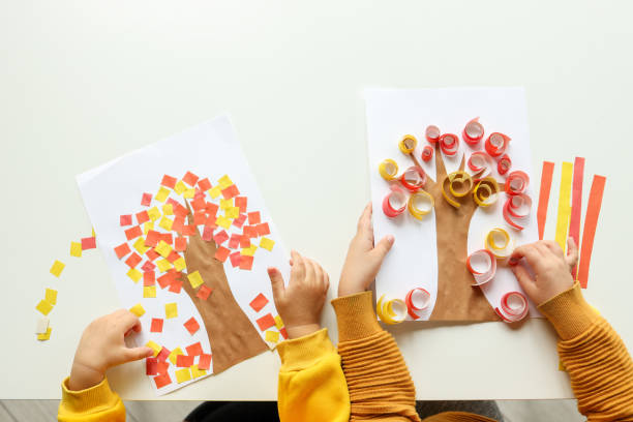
[request] Along its longest axis, how long is the white paper sheet at <147, 176> (centimeters)? Format: JSON
[reply] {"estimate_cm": 31.1}
[request] Is the ribbed cuff at <569, 312>'s width bigger than 4 centimetres? Format: JSON
[reply] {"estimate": true}
[request] Is the quilled paper roll at <482, 266> more than 5 centimetres wide, edge to edge? Format: JSON
[reply] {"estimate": false}
[request] What distance separates the red paper strip at <591, 228> from the brown paper tree trunk at <219, 308> (centimeters)? Format: JSON
[reply] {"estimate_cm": 47.7}
[request] Please work out how wide the red paper strip at <591, 228> is. Report lengths in centimeters. Format: JSON
[reply] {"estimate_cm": 1.3}
[request] What's the camera depth reading for the brown paper tree trunk at <219, 308> (centimeters)? Format: JSON
[reply] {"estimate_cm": 66.6}
[request] What's the minimum gripper opening that fits around the white paper sheet at <147, 176> (centimeters)? Format: JSON
[reply] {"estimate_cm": 22.1}
